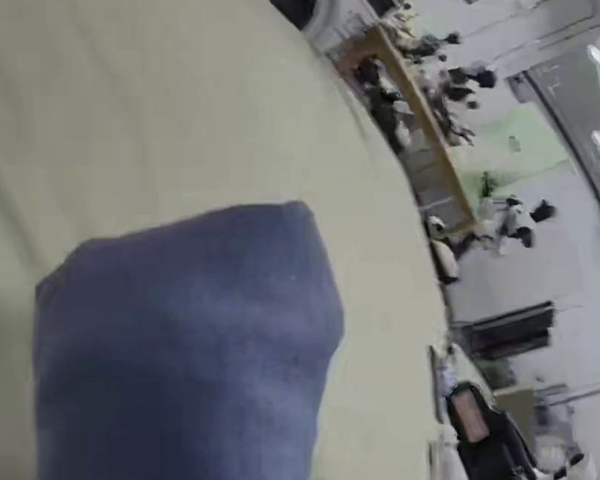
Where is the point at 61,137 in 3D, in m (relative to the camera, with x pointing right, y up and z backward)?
(-0.144, 0.068, -0.232)

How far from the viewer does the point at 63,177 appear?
0.734ft

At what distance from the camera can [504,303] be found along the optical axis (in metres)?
4.802

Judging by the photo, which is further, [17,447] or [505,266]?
[505,266]

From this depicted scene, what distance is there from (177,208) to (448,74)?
15.817 ft

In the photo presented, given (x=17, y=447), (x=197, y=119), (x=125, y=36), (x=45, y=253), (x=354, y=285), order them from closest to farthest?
(x=17, y=447), (x=45, y=253), (x=125, y=36), (x=197, y=119), (x=354, y=285)

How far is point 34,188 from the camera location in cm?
20.1

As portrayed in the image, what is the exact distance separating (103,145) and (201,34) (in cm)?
29.0

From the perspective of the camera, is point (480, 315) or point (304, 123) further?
point (480, 315)

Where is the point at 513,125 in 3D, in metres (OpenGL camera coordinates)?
(2.859, 1.488, -5.189)

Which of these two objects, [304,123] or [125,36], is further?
[304,123]

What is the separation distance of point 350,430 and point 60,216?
389 mm

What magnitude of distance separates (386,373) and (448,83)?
4.467m

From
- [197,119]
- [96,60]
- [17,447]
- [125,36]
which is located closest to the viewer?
[17,447]

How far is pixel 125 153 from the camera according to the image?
282 millimetres

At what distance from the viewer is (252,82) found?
0.560 meters

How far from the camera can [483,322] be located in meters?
5.177

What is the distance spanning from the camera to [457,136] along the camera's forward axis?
4746mm

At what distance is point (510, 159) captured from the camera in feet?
16.102

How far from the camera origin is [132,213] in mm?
266

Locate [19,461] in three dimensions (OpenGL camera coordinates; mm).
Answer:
(-118, -99, -139)

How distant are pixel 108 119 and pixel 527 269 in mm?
5229

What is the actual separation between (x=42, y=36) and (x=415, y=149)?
4.948 metres
